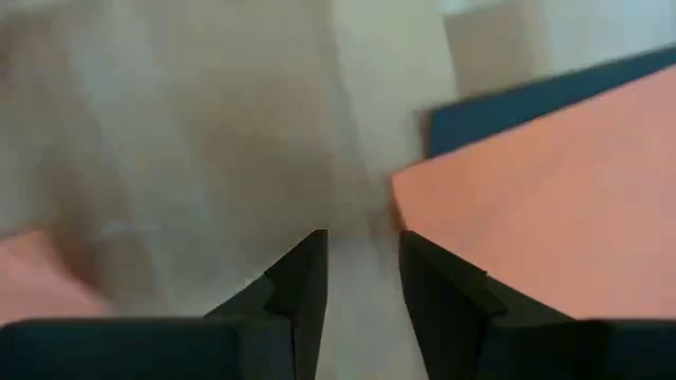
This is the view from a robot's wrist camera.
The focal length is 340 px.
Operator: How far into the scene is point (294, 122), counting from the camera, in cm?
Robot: 10.6 cm
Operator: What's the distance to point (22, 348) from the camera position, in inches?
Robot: 1.3 in
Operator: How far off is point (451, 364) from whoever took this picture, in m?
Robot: 0.072 m
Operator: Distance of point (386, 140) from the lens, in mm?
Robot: 116 mm
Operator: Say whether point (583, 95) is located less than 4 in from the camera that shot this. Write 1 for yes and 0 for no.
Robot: 0
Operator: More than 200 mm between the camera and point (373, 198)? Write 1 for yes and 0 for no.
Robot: 0
